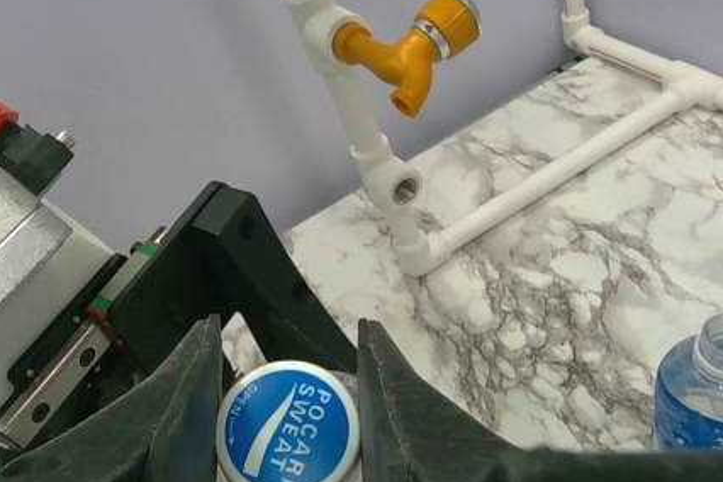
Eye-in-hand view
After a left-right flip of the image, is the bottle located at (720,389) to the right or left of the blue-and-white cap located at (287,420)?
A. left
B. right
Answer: A
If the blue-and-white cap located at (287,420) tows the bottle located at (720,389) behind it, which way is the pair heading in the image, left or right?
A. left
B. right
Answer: A
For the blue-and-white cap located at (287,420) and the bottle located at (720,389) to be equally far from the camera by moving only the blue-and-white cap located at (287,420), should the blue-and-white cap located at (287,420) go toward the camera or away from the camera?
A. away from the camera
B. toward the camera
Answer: A
